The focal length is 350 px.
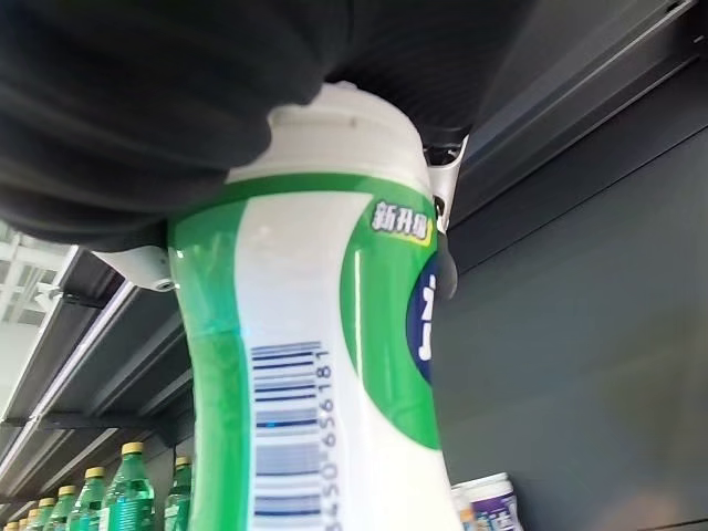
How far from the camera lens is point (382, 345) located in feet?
0.211

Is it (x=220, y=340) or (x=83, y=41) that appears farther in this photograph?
(x=220, y=340)

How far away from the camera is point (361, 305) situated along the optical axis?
64 mm

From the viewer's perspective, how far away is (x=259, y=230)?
63mm

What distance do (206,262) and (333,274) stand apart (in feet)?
0.080

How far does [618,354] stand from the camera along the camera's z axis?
0.305 meters

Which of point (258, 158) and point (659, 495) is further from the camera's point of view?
point (659, 495)

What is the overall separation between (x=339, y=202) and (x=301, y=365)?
30mm

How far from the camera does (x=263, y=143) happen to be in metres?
0.062

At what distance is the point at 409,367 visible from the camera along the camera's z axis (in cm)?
6.7

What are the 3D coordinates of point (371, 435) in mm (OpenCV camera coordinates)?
(6, 26, 60)

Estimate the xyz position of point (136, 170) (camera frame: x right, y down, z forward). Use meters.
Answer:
(-0.032, -0.018, 0.057)

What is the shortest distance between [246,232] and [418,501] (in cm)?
5.7

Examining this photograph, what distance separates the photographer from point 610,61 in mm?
297

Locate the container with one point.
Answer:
[322, 366]

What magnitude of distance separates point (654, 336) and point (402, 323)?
1.114 feet

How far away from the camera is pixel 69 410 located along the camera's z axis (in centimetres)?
67.7

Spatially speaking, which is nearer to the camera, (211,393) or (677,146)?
(211,393)
